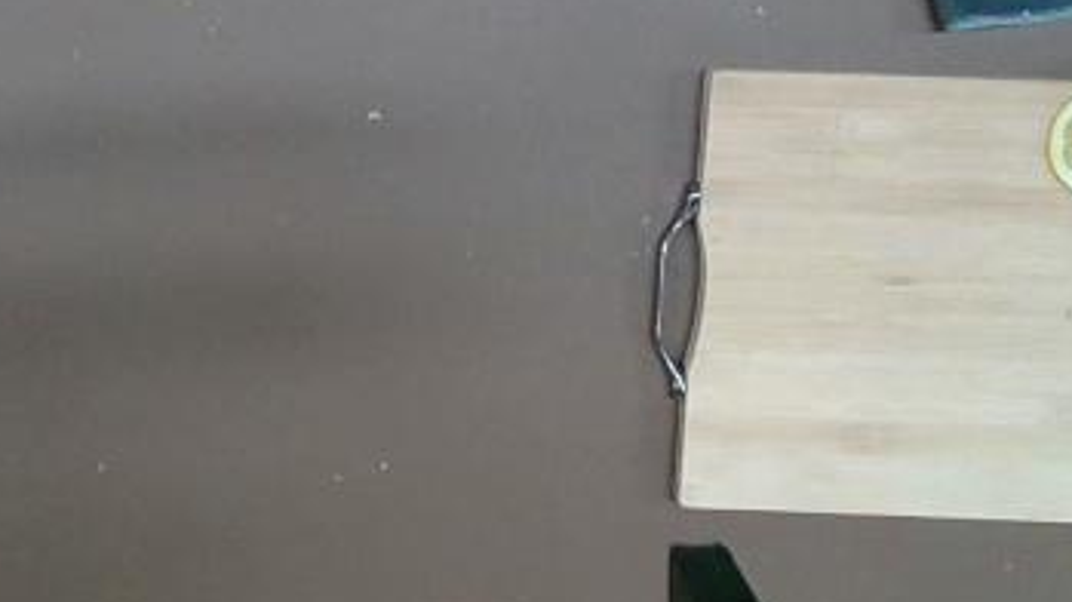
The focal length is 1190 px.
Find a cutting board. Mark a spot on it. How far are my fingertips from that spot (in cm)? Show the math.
Where the fingertips would meet: pixel (321, 566), depth ≈ 16.4 cm
Cutting board: pixel (944, 296), depth ≈ 61.9 cm
Forward = object depth - fingertip depth = 61.9 - 16.4 = 45.5 cm
Right of the fingertips ≈ 29.6 cm
Down from the fingertips ≈ 2.5 cm
Total distance = √(forward² + right² + down²) = √(45.5² + 29.6² + 2.5²) = 54.3 cm
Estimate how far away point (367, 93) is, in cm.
61.6
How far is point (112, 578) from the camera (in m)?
0.66
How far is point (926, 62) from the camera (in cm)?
60.8
